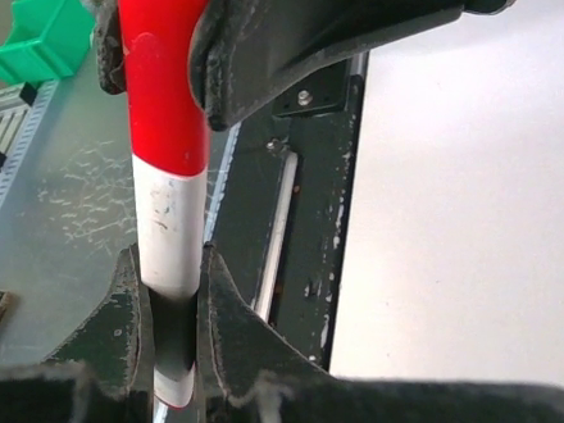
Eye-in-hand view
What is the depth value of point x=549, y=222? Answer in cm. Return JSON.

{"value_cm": 39.5}

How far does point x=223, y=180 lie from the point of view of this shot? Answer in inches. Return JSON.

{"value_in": 20.9}

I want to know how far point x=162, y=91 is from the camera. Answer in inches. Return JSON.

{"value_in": 3.0}

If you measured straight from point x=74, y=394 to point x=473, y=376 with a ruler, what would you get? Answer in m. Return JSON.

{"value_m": 0.366}

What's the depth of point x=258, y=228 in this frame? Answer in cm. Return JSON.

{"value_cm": 48.3}

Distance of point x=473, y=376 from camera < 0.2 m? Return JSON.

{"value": false}

